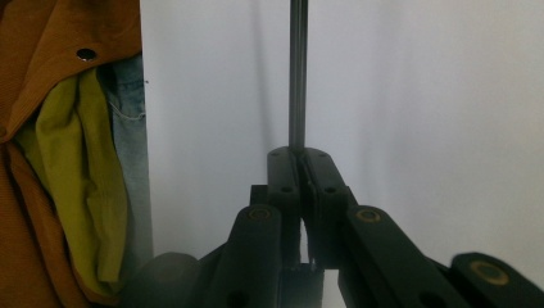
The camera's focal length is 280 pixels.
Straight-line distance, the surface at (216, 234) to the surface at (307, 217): 5 inches.
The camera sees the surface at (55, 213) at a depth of 9 inches.
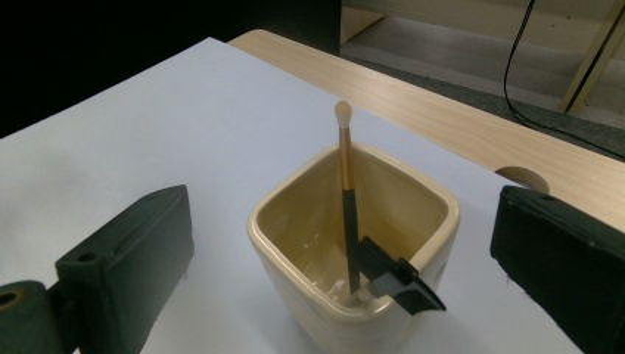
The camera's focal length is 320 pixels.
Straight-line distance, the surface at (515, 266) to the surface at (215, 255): 9 inches.
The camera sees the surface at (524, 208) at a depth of 3 inches.
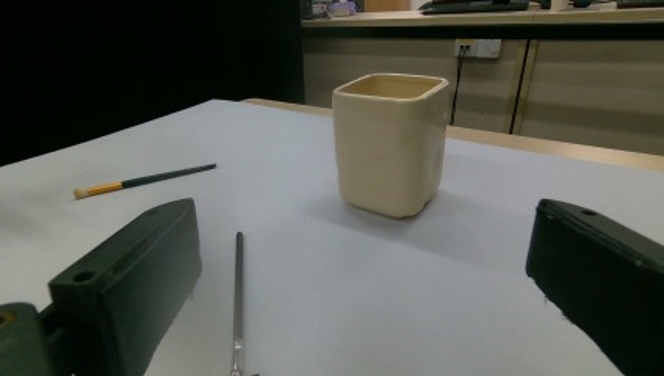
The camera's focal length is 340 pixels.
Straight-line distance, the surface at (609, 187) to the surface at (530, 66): 45 inches.
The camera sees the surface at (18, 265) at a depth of 11 inches.
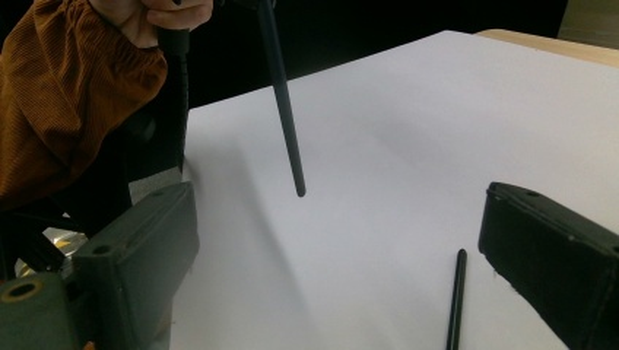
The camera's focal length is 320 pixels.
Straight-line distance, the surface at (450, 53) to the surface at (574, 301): 20 inches.
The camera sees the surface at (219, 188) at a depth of 13 inches.
